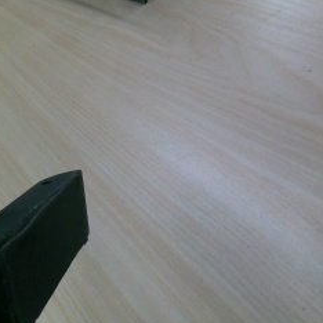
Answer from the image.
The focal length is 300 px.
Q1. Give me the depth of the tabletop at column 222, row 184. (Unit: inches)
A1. 5.6 in

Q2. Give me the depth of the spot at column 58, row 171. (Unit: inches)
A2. 7.1 in

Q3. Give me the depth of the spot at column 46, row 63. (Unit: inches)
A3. 9.8 in

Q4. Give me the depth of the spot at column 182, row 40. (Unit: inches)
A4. 8.2 in

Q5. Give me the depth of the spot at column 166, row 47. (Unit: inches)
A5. 8.3 in

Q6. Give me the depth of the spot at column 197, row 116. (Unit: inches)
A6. 6.6 in

